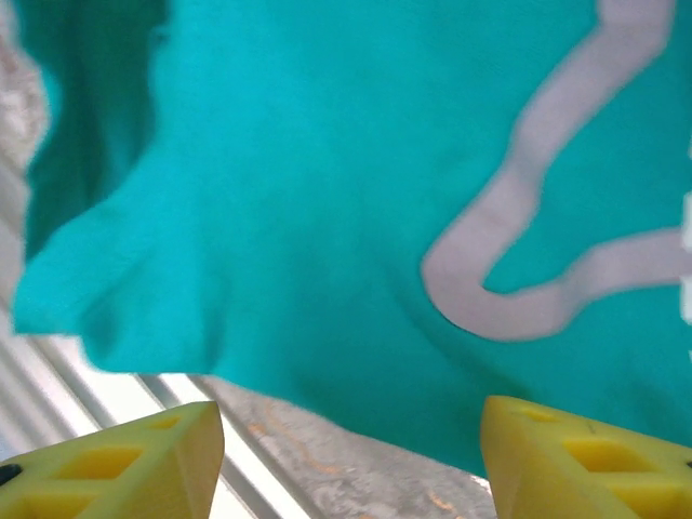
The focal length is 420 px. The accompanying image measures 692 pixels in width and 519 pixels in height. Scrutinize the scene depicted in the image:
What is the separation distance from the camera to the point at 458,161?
12.4 cm

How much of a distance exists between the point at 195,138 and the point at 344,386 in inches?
3.82

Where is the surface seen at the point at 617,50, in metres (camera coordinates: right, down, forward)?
(0.072, -0.056, 0.111)

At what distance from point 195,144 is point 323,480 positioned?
12.3cm

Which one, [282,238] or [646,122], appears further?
[282,238]

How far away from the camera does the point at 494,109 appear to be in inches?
4.70

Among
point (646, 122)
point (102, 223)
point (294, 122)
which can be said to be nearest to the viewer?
point (646, 122)

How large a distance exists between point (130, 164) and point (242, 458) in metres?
0.114

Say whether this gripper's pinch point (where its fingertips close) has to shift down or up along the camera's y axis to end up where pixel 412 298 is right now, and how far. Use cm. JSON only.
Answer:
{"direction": "up", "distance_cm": 2.3}

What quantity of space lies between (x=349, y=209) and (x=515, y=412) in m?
0.075

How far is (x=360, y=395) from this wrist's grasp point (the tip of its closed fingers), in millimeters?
43

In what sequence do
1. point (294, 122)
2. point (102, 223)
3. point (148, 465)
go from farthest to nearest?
point (102, 223)
point (294, 122)
point (148, 465)

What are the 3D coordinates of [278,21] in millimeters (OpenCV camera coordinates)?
(-22, -75, 132)

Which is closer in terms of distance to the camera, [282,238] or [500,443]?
[500,443]

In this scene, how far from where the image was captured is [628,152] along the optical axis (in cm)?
11.0

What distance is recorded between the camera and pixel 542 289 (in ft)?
0.394

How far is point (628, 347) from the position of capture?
4.48 inches

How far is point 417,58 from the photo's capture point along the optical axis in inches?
4.84

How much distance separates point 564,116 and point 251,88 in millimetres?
95

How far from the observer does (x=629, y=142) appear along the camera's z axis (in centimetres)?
11.0

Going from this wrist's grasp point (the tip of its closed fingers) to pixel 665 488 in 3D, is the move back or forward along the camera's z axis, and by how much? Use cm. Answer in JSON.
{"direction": "back", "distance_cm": 3.5}

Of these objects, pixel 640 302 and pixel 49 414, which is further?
pixel 49 414

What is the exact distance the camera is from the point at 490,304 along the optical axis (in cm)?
12.5

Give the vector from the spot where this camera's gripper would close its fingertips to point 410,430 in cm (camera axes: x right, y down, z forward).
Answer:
(1.9, 1.8, 3.9)

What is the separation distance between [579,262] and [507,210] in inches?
0.95

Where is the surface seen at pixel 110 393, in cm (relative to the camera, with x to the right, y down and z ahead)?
(-9.3, 5.3, 16.5)

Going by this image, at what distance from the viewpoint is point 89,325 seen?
0.506 ft
